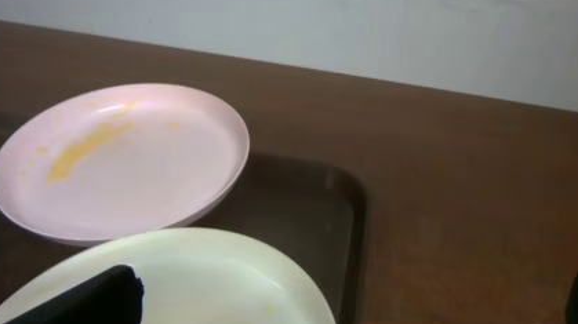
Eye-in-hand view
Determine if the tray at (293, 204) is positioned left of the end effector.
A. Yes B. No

A

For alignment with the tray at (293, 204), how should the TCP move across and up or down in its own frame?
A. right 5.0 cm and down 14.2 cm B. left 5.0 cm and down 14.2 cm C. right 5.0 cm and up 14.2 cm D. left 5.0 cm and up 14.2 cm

B

